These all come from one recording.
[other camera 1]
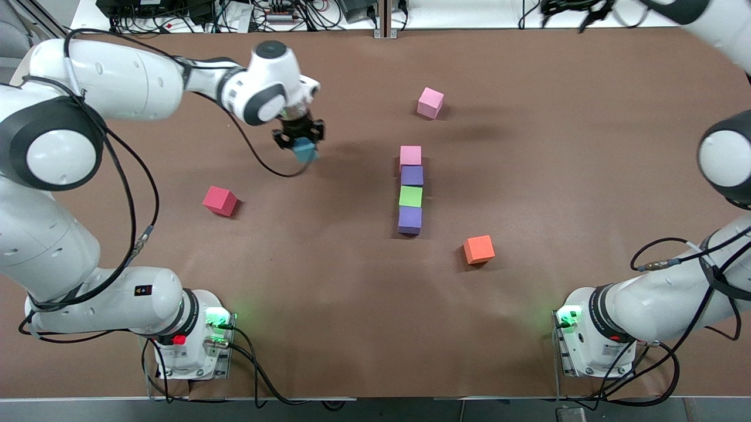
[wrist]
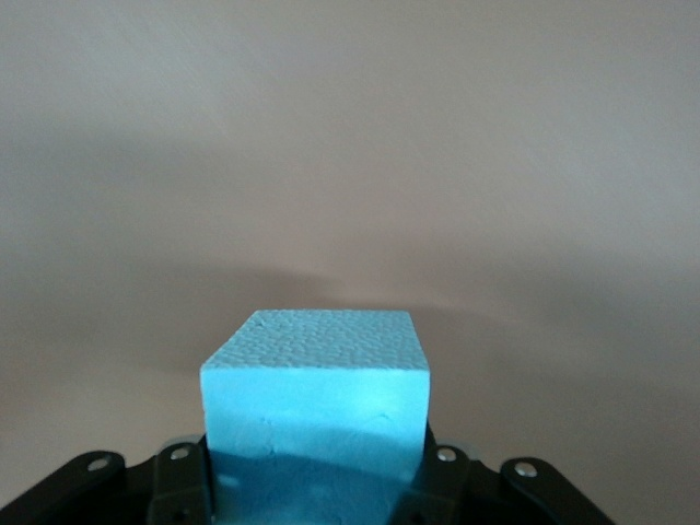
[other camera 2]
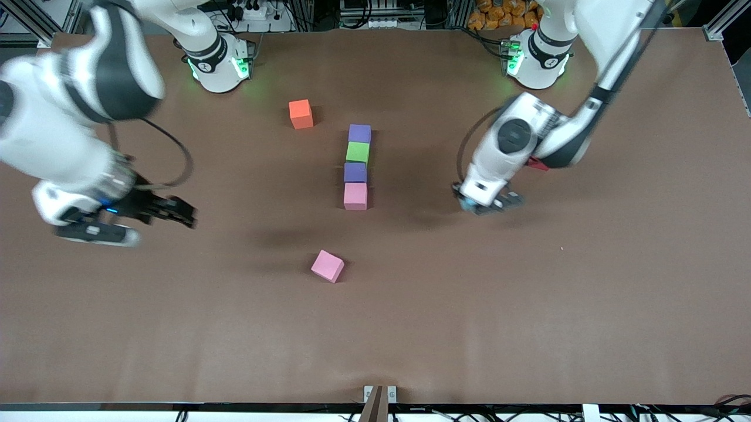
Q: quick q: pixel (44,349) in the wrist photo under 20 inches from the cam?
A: Yes
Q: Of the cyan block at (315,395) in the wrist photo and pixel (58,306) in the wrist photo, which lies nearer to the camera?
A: The cyan block at (315,395) in the wrist photo
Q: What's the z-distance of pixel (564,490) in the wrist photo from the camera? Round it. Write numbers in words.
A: Four inches
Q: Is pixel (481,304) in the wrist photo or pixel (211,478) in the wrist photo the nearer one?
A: Pixel (211,478) in the wrist photo
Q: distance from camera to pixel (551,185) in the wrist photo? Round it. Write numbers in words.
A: Eight inches
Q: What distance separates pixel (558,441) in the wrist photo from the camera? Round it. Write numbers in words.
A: Ten inches
